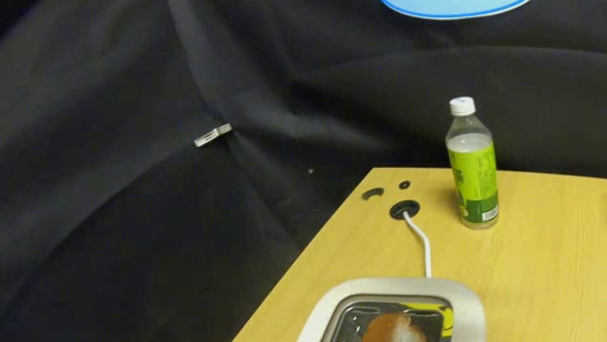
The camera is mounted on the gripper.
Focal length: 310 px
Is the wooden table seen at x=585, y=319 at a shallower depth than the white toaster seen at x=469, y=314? No
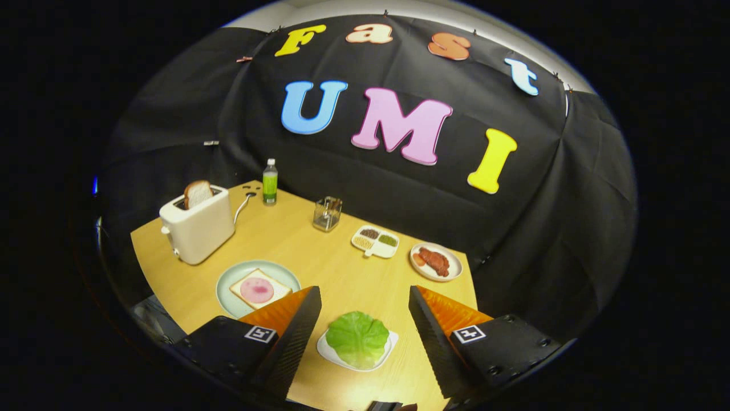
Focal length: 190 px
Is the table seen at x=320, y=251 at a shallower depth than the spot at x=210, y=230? No
